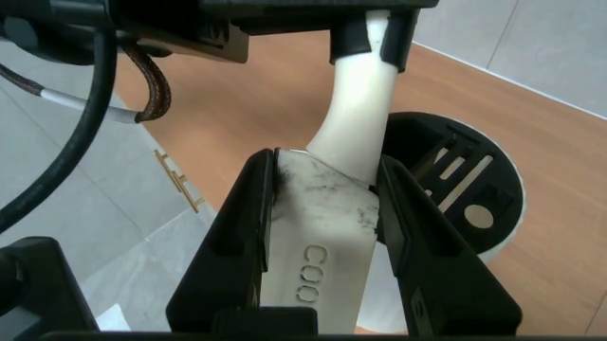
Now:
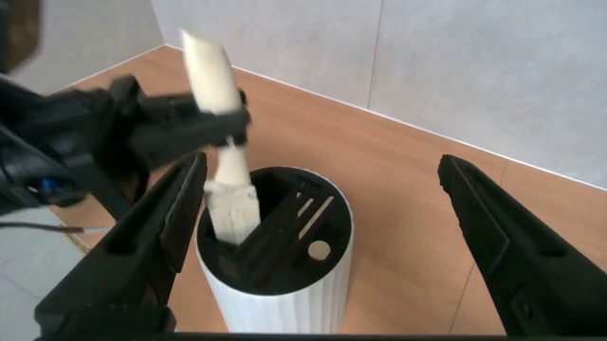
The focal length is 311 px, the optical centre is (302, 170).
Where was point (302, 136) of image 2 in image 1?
[403, 93]
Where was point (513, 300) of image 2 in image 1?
on the gripper
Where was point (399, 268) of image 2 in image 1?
[518, 255]
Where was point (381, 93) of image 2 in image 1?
[513, 49]
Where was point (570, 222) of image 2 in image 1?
out of view
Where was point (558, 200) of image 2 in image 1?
out of view
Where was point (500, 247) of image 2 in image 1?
on the gripper
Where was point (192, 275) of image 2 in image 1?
hidden
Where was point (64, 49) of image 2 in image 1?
out of view
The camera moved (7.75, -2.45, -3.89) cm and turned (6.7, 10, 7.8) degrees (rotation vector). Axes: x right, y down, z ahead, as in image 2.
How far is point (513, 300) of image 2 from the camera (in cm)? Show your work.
In image 1: it moves with the camera, so can't triangulate
Estimated depth ≈ 8.4 cm
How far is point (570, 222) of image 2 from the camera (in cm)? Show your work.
In image 1: out of view, so can't triangulate
Estimated depth ≈ 51.4 cm
